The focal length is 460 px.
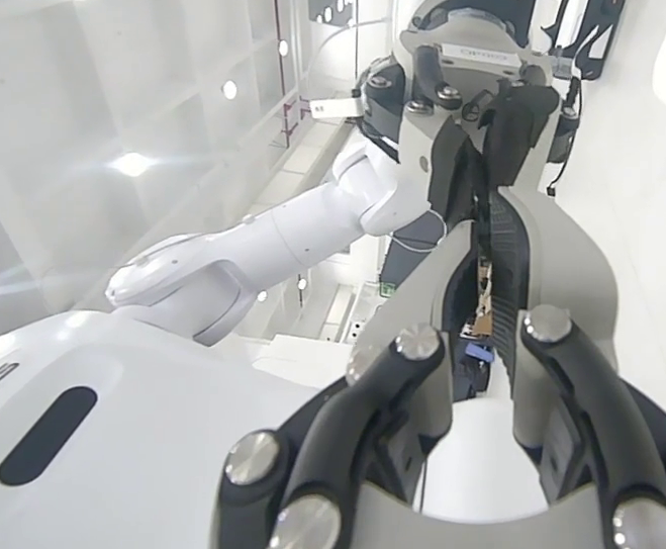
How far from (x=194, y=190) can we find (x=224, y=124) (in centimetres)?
98.4

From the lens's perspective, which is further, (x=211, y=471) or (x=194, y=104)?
(x=194, y=104)

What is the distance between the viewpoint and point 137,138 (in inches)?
225.08

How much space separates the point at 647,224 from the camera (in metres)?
1.72

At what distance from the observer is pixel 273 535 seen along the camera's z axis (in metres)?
0.07

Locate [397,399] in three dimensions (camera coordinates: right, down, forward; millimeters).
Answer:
(12, 22, 83)

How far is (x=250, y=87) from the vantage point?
691.3 centimetres

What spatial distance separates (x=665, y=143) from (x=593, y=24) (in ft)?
3.87

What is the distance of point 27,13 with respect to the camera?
4628 millimetres

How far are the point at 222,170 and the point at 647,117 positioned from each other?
5818 millimetres

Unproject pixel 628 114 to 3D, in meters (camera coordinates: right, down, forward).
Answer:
(1.593, -0.873, 2.047)

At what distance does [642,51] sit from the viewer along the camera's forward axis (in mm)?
1905

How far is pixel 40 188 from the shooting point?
5.14 m

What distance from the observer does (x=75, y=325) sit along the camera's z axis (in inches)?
19.32

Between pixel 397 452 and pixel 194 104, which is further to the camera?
pixel 194 104

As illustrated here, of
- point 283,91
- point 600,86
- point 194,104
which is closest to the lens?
point 600,86

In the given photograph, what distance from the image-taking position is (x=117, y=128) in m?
5.53

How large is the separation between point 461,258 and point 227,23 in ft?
23.34

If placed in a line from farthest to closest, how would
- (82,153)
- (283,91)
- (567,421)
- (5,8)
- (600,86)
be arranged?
(283,91)
(82,153)
(5,8)
(600,86)
(567,421)

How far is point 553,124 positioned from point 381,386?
13.1cm

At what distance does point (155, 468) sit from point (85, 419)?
0.06 m

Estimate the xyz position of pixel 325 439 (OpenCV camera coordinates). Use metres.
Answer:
(0.000, 0.025, 0.077)

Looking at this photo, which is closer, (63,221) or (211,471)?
(211,471)
